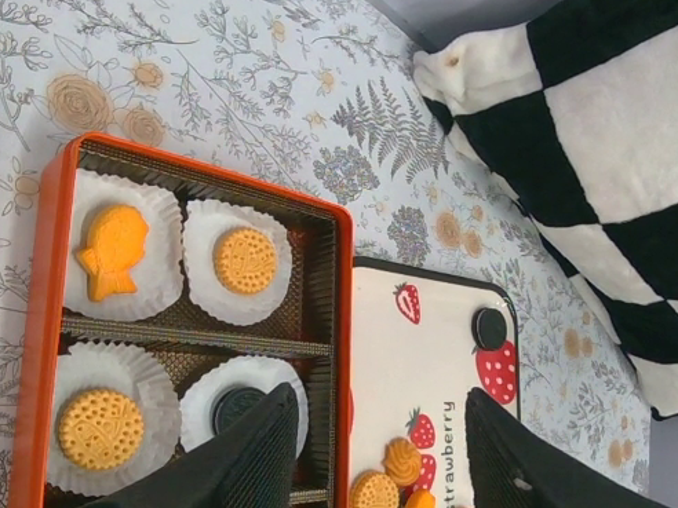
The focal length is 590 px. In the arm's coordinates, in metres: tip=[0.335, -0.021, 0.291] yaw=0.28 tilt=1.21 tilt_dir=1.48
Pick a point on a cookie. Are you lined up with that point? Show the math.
Cookie: at (102, 426)
Where the gripper would land if lowered straight down: (63, 414)
Error right in the picture: about 0.022 m
Error up in the picture: about -0.006 m
Picture right, in the arm's axes = (cos(yaw), sin(yaw)) = (cos(0.28), sin(0.28)) = (0.961, 0.276)
Picture up, in the arm's axes = (-sin(yaw), cos(yaw)) = (-0.276, 0.961)
Move = error right * picture right + error up * picture up = 0.022 * (0.961, 0.276) + (-0.006) * (-0.276, 0.961) = (0.023, 0.000) m
Goal = tip + move = (0.335, -0.021) + (0.023, 0.000) = (0.358, -0.021) m
Distance to move = sqrt(0.023^2 + 0.000^2) = 0.023 m
Lined up (within 0.02 m)? 0.023 >= 0.02, so no
